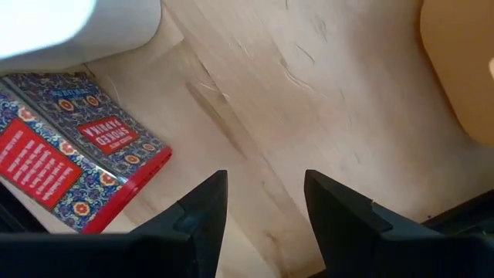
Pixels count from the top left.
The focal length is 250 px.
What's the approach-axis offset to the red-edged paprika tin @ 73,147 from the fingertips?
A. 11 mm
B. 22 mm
A

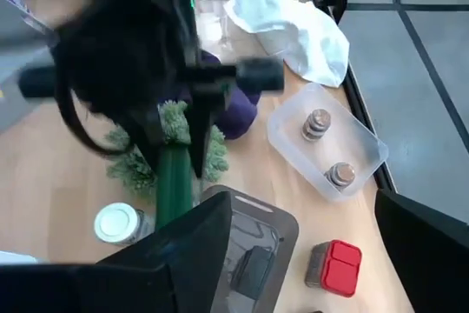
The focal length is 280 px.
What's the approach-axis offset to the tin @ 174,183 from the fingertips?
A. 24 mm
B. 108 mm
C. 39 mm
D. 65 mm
B

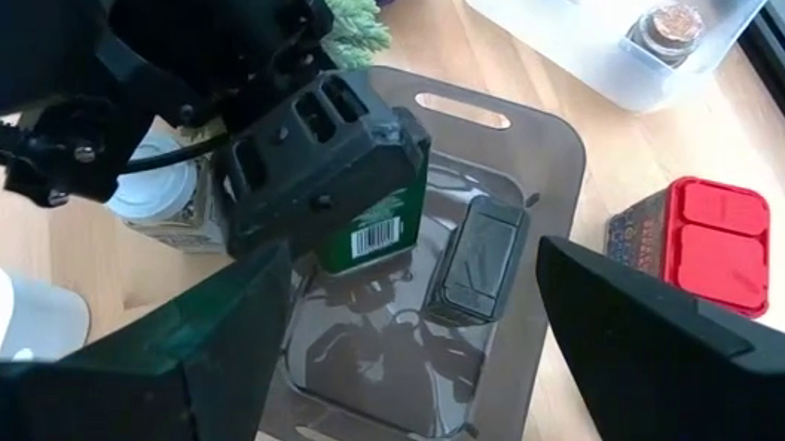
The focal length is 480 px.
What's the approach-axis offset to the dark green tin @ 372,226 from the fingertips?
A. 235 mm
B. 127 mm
B

